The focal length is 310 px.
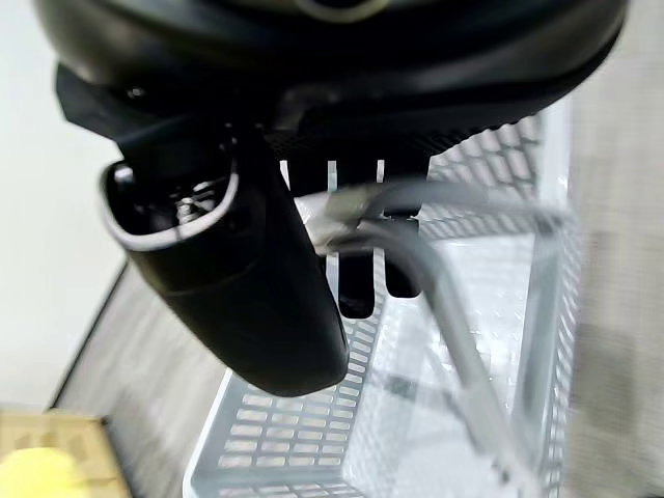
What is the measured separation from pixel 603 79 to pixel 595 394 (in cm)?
63.7

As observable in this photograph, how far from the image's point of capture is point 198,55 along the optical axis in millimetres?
42

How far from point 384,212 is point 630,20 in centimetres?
97.6

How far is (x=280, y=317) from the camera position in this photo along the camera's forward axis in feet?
0.199

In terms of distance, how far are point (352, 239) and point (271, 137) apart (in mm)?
55

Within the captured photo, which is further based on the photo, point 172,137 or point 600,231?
point 600,231

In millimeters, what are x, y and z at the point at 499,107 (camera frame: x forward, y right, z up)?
(57, 31, 27)

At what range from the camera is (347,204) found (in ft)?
0.351

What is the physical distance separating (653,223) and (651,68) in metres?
0.338

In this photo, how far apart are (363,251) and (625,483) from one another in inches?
24.03

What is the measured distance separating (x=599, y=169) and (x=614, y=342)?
330 millimetres

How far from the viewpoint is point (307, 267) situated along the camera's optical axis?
0.061 m

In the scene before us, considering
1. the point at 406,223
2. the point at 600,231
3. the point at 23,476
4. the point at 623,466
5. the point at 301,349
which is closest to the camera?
the point at 301,349

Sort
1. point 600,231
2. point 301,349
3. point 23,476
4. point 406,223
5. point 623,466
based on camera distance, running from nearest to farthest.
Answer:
point 301,349 → point 406,223 → point 623,466 → point 600,231 → point 23,476

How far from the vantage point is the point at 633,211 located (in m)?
0.543

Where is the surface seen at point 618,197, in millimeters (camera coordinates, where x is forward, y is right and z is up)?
(564, 522, 108)

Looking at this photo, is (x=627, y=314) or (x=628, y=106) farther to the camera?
(x=628, y=106)

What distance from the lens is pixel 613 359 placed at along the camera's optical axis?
491mm

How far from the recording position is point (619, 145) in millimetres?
593

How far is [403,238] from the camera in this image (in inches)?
4.20

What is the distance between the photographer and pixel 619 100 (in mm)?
621

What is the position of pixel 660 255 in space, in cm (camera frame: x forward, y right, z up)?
(49.8, 53.3, 0.2)

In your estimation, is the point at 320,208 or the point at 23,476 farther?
the point at 23,476
